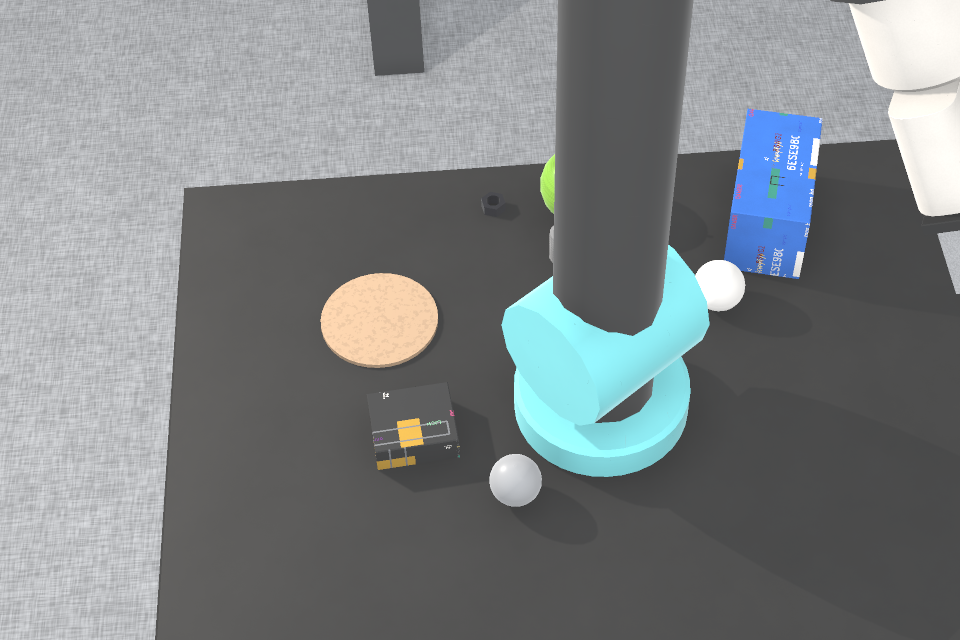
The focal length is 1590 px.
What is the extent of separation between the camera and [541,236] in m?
1.39

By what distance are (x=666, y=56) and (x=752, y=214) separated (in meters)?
0.39

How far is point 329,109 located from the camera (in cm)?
268.1

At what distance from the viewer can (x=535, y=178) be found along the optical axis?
1.43 metres

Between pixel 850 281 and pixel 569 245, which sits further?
pixel 850 281

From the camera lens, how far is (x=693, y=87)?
269.1 centimetres

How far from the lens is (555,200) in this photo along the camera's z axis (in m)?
1.07

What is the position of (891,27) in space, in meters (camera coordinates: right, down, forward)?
(0.187, -0.133, 0.725)

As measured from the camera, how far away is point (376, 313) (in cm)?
133.6

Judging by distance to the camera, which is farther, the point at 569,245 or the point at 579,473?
the point at 579,473

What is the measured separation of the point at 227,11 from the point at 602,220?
1940mm

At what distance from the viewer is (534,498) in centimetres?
120.7

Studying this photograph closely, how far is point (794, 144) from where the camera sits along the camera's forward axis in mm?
1351

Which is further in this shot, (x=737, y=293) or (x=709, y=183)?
(x=709, y=183)

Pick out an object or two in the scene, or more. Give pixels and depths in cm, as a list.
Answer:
- box (773, 193): 131.7 cm
- coaster (379, 320): 133.1 cm

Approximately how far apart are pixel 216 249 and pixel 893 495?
606 millimetres

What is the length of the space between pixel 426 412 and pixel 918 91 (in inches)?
23.13

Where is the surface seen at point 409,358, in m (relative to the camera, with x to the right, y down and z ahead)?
(-0.058, 0.032, 1.308)
